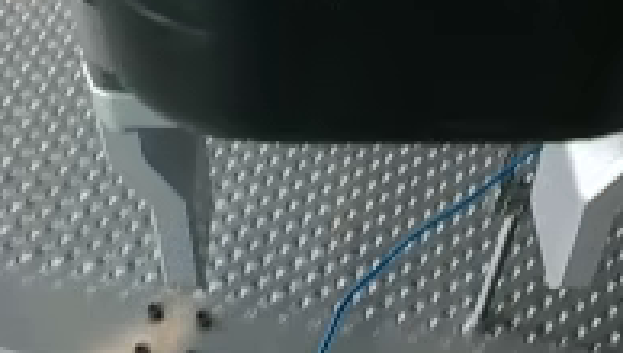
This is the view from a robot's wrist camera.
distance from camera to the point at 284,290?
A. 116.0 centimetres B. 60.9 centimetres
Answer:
B.
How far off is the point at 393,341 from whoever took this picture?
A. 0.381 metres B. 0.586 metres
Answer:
B.
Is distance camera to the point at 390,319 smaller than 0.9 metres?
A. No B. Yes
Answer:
B.
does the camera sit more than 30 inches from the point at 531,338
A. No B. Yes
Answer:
A.
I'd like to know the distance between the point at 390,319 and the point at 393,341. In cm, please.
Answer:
1.7 centimetres.
